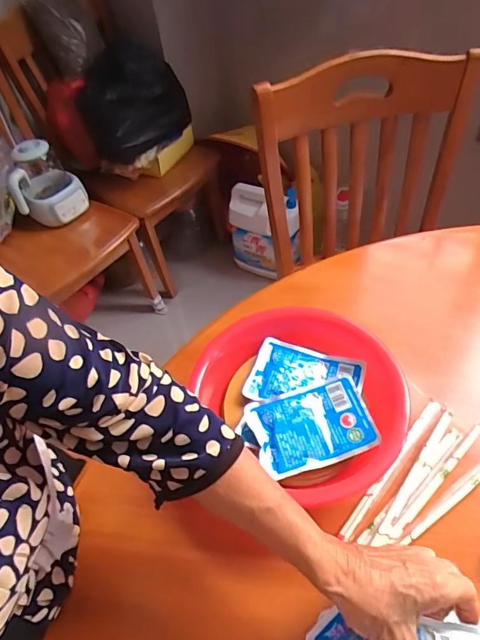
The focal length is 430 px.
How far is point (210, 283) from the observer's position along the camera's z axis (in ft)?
5.756

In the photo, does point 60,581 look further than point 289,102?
No

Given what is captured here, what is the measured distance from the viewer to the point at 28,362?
10.07 inches

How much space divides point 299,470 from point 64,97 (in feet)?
4.405

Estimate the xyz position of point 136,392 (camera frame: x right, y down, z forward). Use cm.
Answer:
(-7.8, 5.4, 31.9)

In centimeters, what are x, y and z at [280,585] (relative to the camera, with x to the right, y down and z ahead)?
(3.9, 25.6, 41.0)

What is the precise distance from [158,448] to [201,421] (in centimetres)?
3.8

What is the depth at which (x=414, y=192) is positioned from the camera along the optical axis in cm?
101.6

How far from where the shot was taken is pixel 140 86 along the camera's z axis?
132.7 centimetres

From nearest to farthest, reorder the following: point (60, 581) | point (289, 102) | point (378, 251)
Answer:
point (60, 581) → point (378, 251) → point (289, 102)

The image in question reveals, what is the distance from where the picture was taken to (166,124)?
139.3 cm

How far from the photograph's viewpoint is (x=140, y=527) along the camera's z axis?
45.1cm

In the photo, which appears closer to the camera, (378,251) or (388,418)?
(388,418)

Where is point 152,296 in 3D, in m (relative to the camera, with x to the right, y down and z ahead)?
(-0.324, -0.085, 1.569)

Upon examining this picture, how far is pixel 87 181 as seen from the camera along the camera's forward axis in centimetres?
148.0

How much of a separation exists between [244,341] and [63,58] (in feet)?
4.090

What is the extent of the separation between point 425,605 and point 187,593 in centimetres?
22.1

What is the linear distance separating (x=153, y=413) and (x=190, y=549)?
0.197 metres

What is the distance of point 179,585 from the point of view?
416 millimetres

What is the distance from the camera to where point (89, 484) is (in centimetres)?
48.2

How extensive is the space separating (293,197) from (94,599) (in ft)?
4.237

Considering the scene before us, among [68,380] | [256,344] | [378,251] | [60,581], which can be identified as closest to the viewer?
[68,380]

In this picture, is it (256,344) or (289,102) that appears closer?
(256,344)
